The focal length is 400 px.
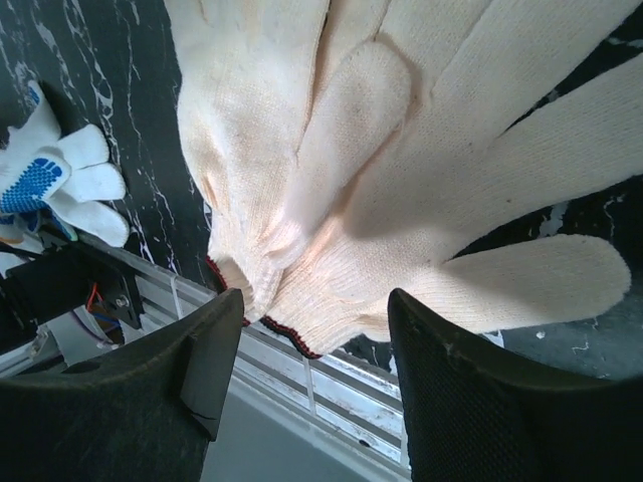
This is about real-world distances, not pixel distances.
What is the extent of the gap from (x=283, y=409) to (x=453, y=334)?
224 millimetres

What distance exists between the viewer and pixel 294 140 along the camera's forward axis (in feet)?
0.579

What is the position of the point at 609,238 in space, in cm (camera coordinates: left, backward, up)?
(-9.2, -12.5, 0.2)

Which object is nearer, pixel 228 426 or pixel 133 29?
pixel 133 29

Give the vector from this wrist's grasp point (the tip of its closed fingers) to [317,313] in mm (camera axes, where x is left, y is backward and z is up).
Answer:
(0, -57, -16)

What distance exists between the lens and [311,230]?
0.602ft

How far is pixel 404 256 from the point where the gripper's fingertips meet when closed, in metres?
0.046

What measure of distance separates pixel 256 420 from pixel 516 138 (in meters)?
0.284

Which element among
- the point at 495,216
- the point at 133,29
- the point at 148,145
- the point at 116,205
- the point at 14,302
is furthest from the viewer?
the point at 14,302

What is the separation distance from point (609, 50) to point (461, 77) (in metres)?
0.040

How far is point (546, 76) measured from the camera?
11.9 centimetres

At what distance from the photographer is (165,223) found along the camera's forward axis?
294 mm

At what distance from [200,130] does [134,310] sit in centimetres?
23.5

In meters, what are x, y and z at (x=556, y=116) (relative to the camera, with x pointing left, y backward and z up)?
(-0.073, -0.121, 0.040)

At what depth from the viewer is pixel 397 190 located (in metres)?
0.158

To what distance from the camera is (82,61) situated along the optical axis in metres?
0.279

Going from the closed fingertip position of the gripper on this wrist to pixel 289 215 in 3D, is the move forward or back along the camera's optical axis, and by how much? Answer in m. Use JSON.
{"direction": "forward", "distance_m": 0.044}

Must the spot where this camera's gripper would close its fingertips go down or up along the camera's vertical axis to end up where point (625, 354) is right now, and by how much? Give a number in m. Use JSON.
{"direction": "down", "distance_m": 0.019}

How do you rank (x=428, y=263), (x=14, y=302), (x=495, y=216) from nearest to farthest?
1. (x=495, y=216)
2. (x=428, y=263)
3. (x=14, y=302)

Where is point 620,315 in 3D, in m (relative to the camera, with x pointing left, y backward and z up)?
(-0.101, -0.132, -0.024)

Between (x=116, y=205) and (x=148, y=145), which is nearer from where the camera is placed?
(x=148, y=145)

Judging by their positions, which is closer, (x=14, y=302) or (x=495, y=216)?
(x=495, y=216)

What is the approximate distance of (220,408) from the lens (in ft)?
0.383

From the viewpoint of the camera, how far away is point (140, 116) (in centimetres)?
26.1

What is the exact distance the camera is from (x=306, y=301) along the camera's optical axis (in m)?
0.207

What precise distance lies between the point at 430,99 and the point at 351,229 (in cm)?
6.2

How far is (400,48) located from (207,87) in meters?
0.107
